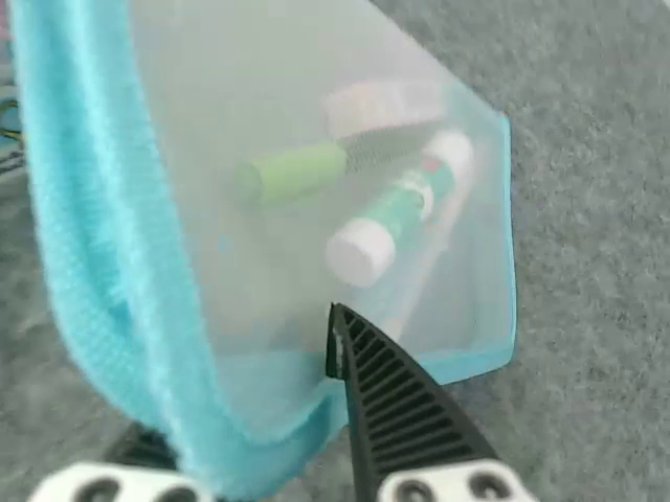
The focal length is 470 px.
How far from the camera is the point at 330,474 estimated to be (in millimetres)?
199

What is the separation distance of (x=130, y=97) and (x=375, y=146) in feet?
0.385

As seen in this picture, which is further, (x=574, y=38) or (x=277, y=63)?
(x=574, y=38)

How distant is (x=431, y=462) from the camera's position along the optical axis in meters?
0.074

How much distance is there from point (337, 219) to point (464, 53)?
14.8 cm

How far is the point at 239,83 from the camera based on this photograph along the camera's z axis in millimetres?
173

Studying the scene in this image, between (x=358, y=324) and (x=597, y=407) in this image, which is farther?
(x=597, y=407)

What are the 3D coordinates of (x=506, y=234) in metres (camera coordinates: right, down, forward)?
(0.082, -0.009, 0.241)

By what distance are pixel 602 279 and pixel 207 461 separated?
24.6 centimetres

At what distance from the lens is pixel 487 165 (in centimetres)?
22.5

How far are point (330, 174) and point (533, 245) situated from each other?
12.9 cm

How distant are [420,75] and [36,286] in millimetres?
184

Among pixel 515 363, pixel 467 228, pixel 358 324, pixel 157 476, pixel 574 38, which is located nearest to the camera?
pixel 157 476

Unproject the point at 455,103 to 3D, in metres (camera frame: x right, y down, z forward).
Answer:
(0.054, -0.072, 0.230)

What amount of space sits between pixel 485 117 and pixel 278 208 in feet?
0.461

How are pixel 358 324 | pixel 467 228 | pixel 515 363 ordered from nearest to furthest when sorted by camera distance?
pixel 358 324 < pixel 467 228 < pixel 515 363

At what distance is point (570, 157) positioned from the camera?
269 millimetres

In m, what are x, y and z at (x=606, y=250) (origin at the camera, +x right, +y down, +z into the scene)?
(0.146, -0.001, 0.263)

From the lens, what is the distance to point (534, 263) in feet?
0.812

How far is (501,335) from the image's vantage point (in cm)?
22.5

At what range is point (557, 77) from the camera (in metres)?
0.279

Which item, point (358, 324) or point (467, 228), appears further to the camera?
point (467, 228)

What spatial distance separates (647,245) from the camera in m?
0.272
